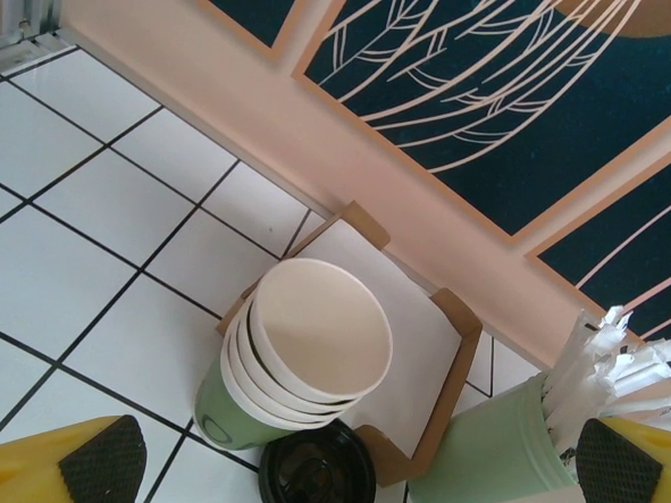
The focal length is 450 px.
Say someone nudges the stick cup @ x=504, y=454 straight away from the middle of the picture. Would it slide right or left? Right.
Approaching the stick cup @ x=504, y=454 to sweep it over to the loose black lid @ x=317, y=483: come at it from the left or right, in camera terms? Right.
